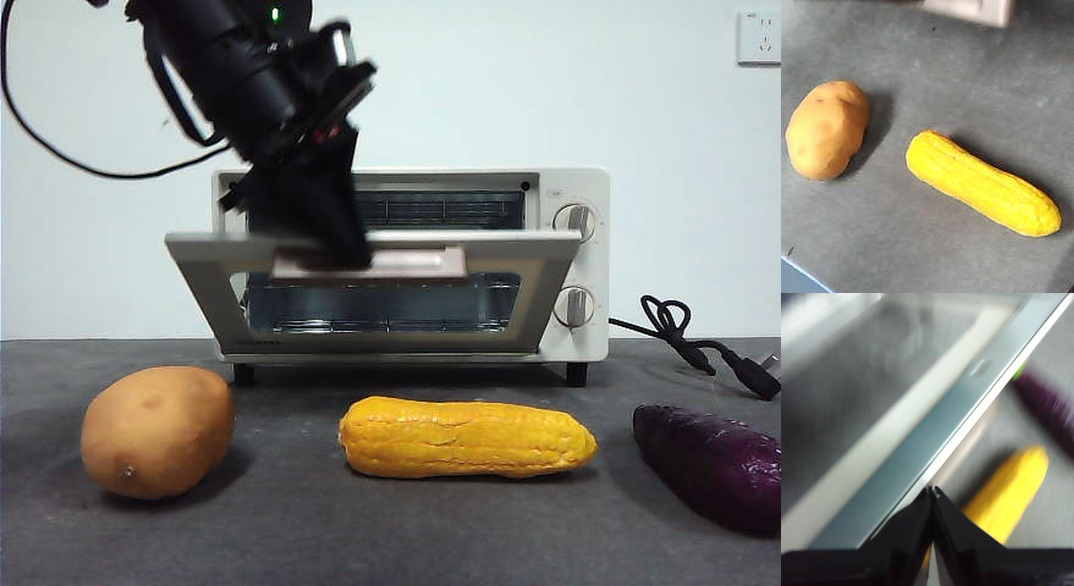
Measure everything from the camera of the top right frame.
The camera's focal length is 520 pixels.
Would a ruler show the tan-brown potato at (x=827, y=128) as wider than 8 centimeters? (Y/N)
N
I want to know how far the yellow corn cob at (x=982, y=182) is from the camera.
36.1 centimeters
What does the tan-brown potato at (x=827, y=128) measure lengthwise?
9.2 centimeters
